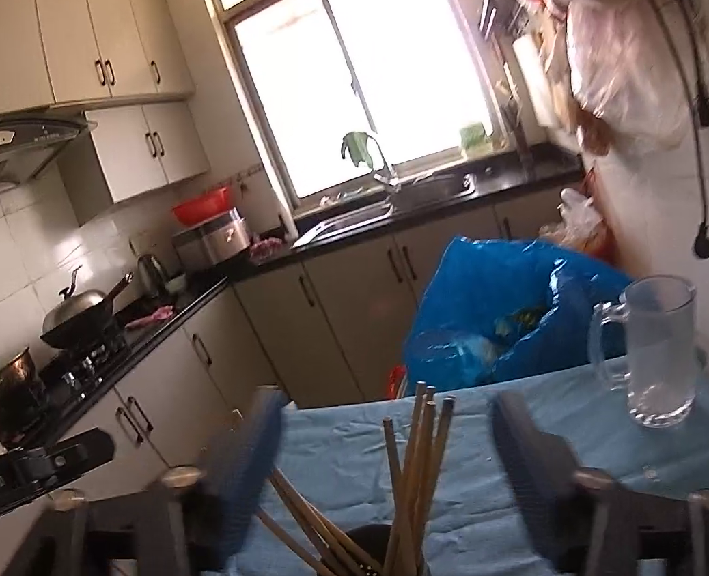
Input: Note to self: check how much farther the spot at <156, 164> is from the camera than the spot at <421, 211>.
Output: 0.32m
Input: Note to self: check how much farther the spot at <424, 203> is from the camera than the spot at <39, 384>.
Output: 0.45m
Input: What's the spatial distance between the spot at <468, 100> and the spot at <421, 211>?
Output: 0.76m
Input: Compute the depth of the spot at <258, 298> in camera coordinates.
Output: 1.73m
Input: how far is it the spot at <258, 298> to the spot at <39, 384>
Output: 0.96m
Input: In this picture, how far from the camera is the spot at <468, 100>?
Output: 1.78m
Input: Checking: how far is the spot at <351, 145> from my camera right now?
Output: 1.73m
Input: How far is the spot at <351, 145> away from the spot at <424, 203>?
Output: 0.47m
